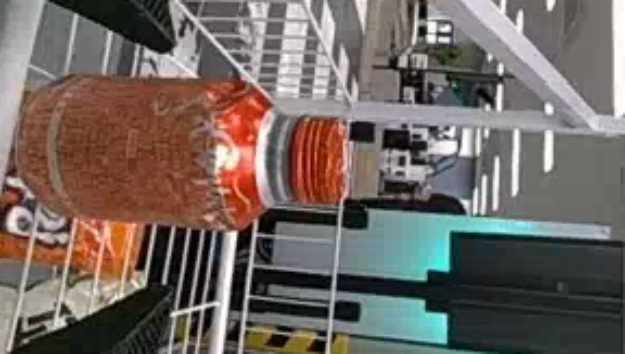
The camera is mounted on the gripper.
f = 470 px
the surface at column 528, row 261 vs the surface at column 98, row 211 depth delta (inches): 41.3
